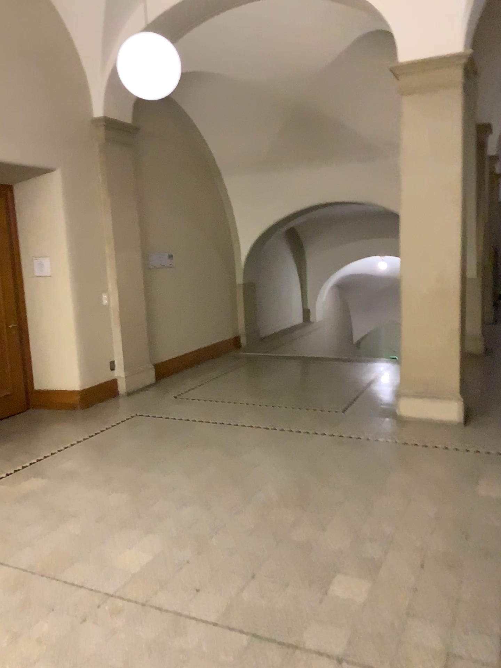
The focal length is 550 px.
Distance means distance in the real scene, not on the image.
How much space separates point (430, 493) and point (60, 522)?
2.45m

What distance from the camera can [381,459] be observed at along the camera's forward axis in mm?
4352

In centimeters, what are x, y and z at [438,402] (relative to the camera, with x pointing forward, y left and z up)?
(495, -169, -67)

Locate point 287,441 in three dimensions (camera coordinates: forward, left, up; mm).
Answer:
(4867, -331, -1006)

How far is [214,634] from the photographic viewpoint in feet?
8.12

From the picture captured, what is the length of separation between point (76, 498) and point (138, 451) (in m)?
0.91

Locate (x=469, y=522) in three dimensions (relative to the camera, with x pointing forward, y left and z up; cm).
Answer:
(333, -133, -118)

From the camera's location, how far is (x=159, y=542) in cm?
327

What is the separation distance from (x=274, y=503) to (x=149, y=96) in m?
3.24

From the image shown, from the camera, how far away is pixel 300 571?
2.92m

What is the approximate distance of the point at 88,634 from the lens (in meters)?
2.51

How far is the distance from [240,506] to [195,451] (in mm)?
1108

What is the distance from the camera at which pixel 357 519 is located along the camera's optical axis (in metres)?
3.44

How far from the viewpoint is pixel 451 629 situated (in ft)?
8.02

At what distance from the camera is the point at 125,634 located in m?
2.50

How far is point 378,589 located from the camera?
2730mm
